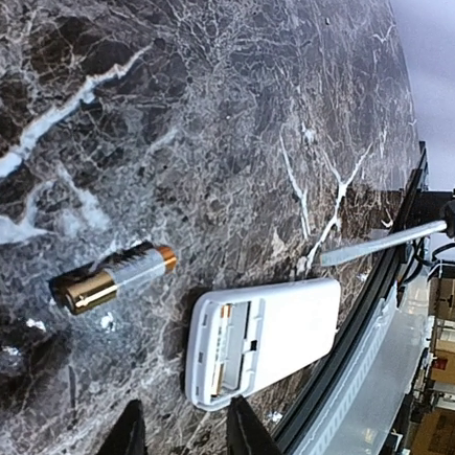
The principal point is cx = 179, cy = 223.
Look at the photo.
(1) Position of the gold-and-copper cylindrical battery w.r.t. the fingertips, camera axes x right, y down, z forward, in millimetres.
Solution: (-33, -32, 13)
